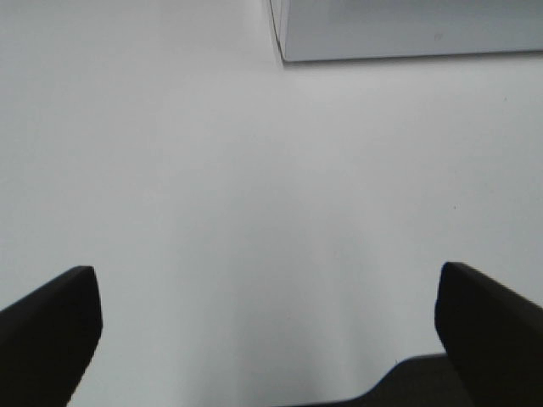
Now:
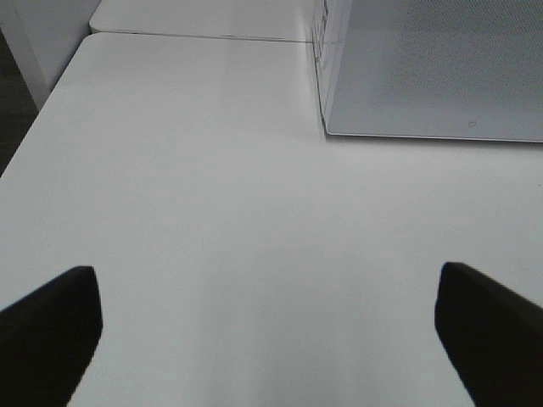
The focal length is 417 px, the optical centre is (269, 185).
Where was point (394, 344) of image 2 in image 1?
[366, 283]
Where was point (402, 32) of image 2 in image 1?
out of view
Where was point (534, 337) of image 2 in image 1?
on the gripper
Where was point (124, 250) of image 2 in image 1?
[70, 216]
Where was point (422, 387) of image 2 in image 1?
[395, 323]
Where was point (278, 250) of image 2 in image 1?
[241, 198]
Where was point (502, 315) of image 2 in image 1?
on the gripper
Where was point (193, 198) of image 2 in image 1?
[141, 149]
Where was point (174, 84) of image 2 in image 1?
[103, 11]
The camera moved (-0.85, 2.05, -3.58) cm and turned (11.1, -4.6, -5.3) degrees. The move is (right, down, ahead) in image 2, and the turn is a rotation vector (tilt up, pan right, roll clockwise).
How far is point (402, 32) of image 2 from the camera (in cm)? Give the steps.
Match in image 1: out of view, so can't triangulate
Estimated depth ≈ 41.5 cm
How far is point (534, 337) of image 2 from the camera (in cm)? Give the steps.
Match in image 1: it moves with the camera, so can't triangulate
Estimated depth ≈ 8.2 cm
